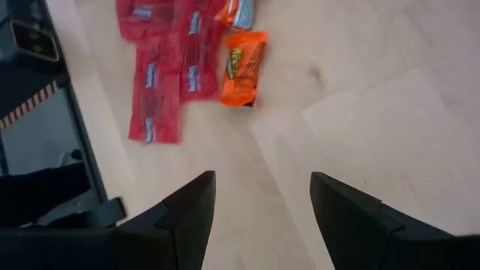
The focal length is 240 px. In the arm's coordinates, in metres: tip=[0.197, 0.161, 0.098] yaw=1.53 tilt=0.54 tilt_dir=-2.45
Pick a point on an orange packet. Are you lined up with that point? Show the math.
Orange packet: at (245, 42)
Where the gripper would land: (300, 162)
Offset right in the picture ≈ -0.045 m
Offset up in the picture ≈ 0.106 m
Picture right, in the arm's axes = (cos(yaw), sin(yaw)) = (cos(1.53), sin(1.53)) = (0.041, 0.999)
Picture up, in the arm's axes = (-sin(yaw), cos(yaw)) = (-0.999, 0.041)
Move = offset right * picture right + offset up * picture up = -0.045 * (0.041, 0.999) + 0.106 * (-0.999, 0.041) = (-0.108, -0.041) m
New position = tip + move = (0.197, 0.161) + (-0.108, -0.041) = (0.089, 0.120) m
Distance to move = sqrt((-0.108)^2 + (-0.041)^2) = 0.116 m
Lined up (within 0.02 m)? 0.116 >= 0.02, so no
